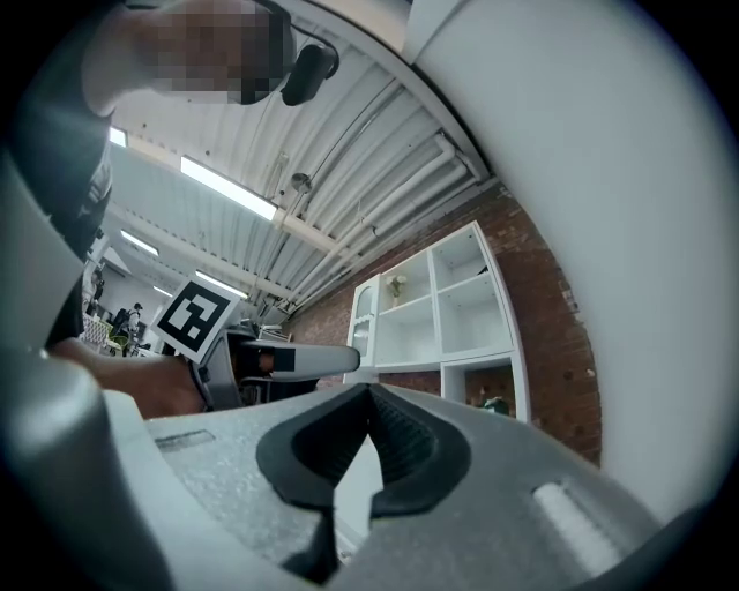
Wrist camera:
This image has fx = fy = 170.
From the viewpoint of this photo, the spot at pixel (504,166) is 2.7 feet away.
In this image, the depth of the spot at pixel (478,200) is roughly 4.1 feet.
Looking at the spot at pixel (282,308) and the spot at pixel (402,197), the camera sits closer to the spot at pixel (402,197).
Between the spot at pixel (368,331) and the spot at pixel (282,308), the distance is 10.5 feet.
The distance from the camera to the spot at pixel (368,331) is 3.7 feet.
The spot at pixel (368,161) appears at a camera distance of 4.8 feet.
